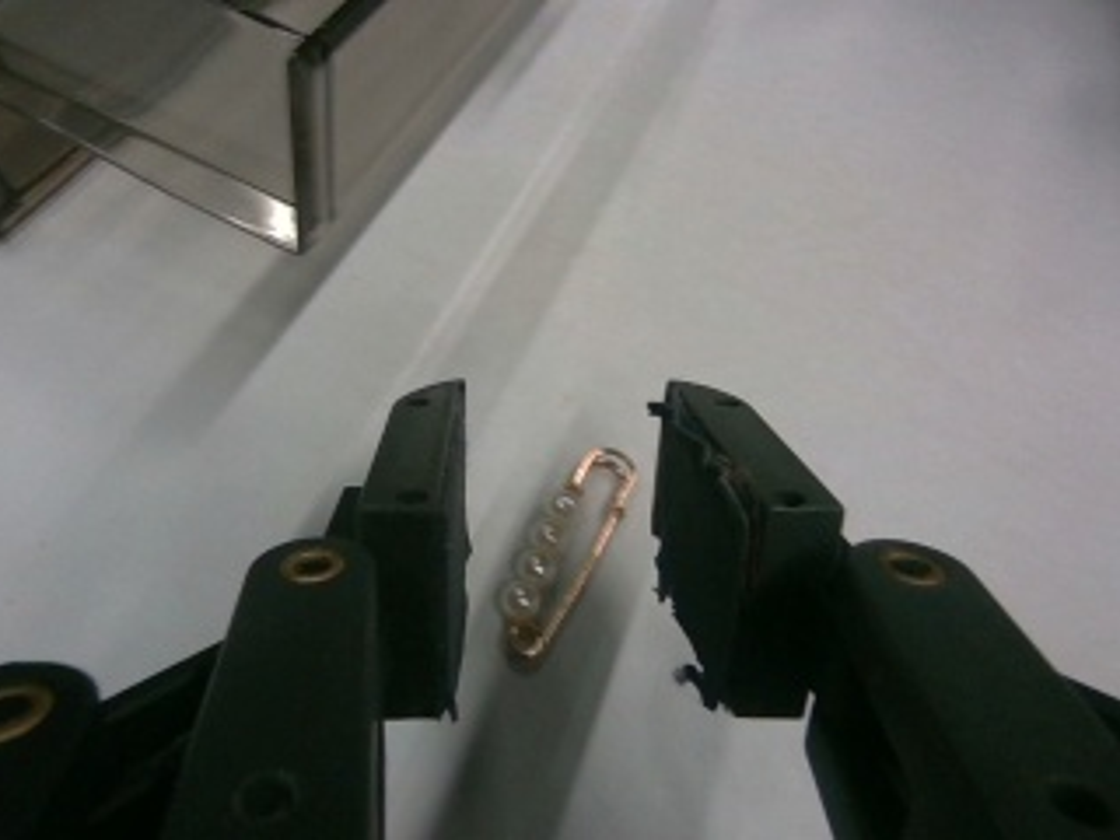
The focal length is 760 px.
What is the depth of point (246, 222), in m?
0.105
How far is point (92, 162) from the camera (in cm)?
15.3
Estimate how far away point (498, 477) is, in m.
0.127
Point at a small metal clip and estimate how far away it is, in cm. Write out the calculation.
Position in the image: (533, 635)
Opposite edges: (530, 539), (592, 572)
Apparent size = sqrt((592 - 530)^2 + (572 - 539)^2) = 70 px
True size ≈ 1.1 cm
Depth = focal length * true size / apparent size = 760 * 1.1 / 70 = 11.9 cm
